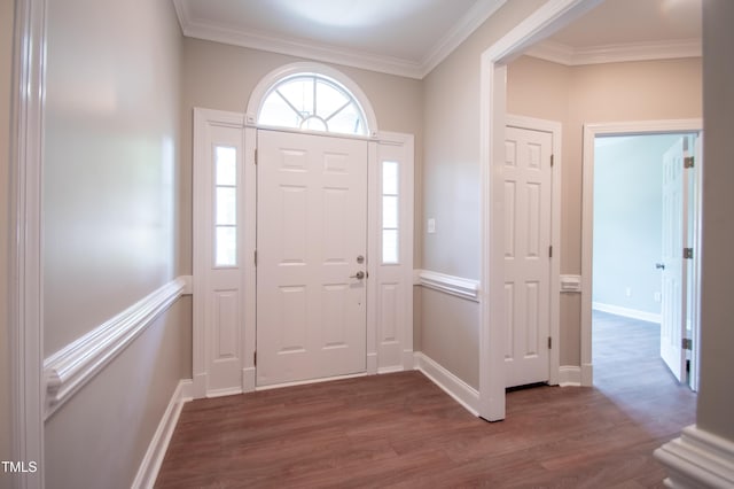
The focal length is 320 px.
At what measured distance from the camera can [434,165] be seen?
110 inches

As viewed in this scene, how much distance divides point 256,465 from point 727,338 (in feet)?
6.32

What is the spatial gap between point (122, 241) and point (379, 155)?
6.78 ft

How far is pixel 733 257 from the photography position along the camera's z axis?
0.59 m

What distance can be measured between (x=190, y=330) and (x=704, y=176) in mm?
2728

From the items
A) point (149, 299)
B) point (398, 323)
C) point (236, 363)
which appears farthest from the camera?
point (398, 323)

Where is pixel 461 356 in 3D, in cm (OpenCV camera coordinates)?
(71, 84, 240)

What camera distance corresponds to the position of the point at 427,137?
2.90 m

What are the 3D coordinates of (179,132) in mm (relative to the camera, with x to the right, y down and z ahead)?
(-1329, -792, 2252)

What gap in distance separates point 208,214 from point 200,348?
3.27 feet

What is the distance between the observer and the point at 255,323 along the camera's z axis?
8.21 feet

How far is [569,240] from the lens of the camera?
2.65 metres

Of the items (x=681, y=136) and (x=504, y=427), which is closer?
(x=504, y=427)

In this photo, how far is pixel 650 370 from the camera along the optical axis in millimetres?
2934

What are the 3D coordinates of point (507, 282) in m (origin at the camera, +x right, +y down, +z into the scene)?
(1.10, 0.30, 2.50)

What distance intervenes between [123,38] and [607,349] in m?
4.72

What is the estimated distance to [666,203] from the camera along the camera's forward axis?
3.14 meters

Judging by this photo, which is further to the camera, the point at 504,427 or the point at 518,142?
the point at 518,142

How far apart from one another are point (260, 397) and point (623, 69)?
12.6 ft

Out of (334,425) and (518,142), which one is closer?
(334,425)

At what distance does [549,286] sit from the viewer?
8.55ft

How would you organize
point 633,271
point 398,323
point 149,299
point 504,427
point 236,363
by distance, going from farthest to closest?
1. point 633,271
2. point 398,323
3. point 236,363
4. point 504,427
5. point 149,299

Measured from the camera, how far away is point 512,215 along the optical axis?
250cm
